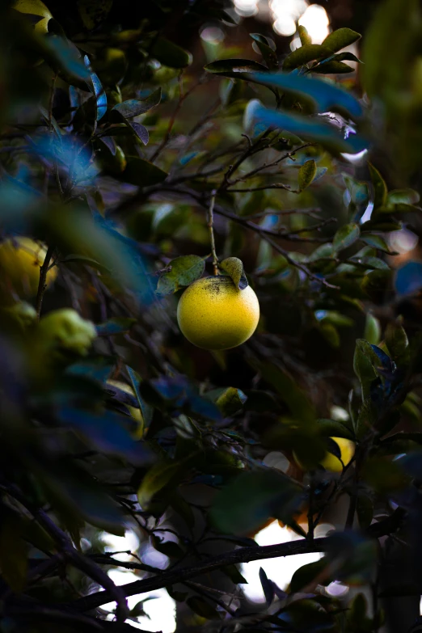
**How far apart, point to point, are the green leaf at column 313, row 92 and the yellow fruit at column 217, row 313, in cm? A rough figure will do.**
30

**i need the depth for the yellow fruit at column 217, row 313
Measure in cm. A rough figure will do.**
80

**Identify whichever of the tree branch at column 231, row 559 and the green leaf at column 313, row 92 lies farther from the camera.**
tree branch

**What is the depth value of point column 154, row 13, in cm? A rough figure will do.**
95

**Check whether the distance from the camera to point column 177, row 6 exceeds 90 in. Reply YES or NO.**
NO

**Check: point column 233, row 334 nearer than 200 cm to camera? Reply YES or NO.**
YES

